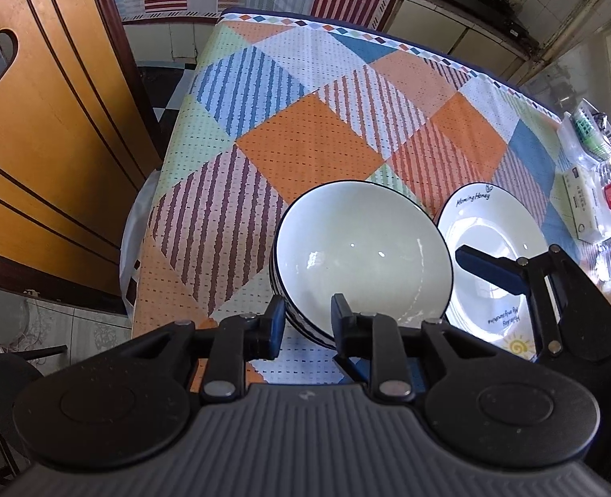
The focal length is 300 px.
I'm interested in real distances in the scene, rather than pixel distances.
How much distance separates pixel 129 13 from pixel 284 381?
146.0cm

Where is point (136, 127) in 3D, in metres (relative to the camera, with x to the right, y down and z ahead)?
(-0.301, -0.210, 0.439)

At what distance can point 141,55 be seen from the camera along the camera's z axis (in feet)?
3.522

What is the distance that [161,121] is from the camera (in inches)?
44.56

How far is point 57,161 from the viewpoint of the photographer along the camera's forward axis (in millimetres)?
284

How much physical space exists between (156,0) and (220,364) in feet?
4.576

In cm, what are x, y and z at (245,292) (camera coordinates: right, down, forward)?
(-5.3, 3.9, 26.1)

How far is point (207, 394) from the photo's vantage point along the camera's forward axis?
59mm

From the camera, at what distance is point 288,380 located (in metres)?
0.247

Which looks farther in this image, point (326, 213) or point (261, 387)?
point (326, 213)

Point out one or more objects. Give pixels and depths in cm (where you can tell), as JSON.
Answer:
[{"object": "white plate", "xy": [498, 233], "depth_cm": 30.6}, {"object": "carton", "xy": [584, 205]}, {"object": "table", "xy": [309, 145], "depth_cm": 31.7}]

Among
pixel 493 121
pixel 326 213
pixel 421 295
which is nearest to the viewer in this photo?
pixel 421 295

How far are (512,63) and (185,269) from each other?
1.637 metres

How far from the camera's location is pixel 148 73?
3.863ft

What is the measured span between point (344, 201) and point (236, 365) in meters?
0.155

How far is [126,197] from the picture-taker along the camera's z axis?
484mm

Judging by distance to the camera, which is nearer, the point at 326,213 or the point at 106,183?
the point at 326,213

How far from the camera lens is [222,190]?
283mm
